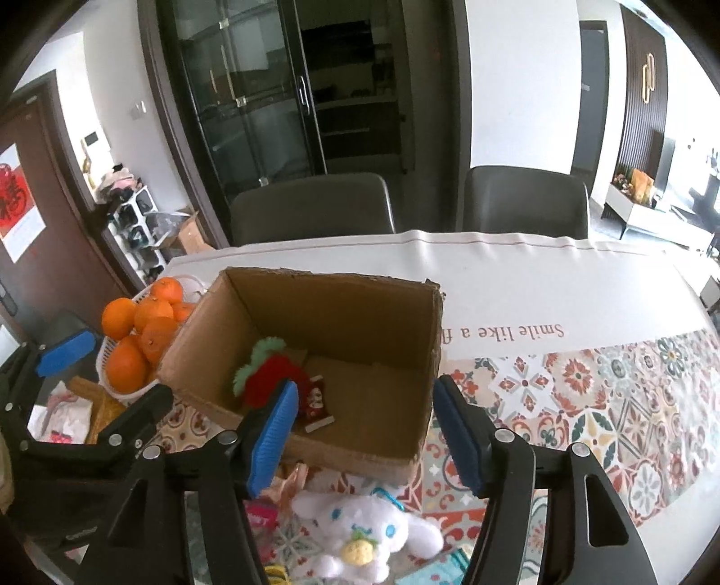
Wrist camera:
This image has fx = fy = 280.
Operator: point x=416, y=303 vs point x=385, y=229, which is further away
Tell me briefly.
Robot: Point x=385, y=229 sits farther back.
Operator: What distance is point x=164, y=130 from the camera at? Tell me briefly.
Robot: That's 97.4 cm.
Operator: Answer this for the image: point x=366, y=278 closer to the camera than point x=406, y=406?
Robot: Yep.
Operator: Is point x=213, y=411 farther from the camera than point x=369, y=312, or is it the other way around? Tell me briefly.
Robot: Point x=369, y=312 is further.
